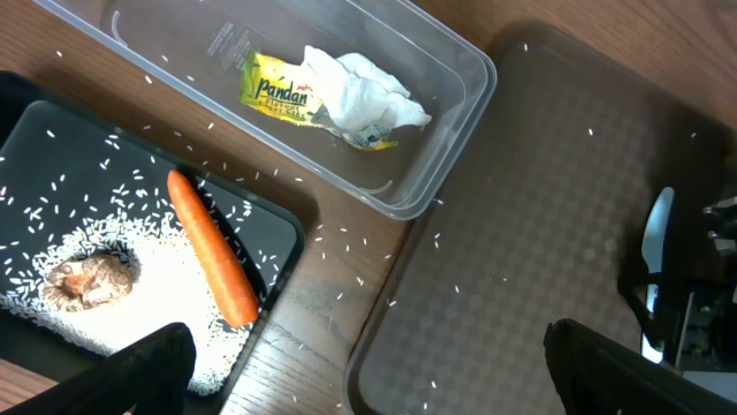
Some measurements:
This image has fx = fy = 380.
<question>Sideways distance, fingertips to the tray seen at (39, 155)? Use a full sentence.</question>
<answer>The lateral offset of the tray seen at (39, 155) from the gripper fingertips is 0.277 m left.</answer>
<question>Determine the axial distance between the fingertips and the tray seen at (39, 155). Use a full sentence.</question>
<answer>The approach-axis offset between the TCP and the tray seen at (39, 155) is 0.226 m.</answer>
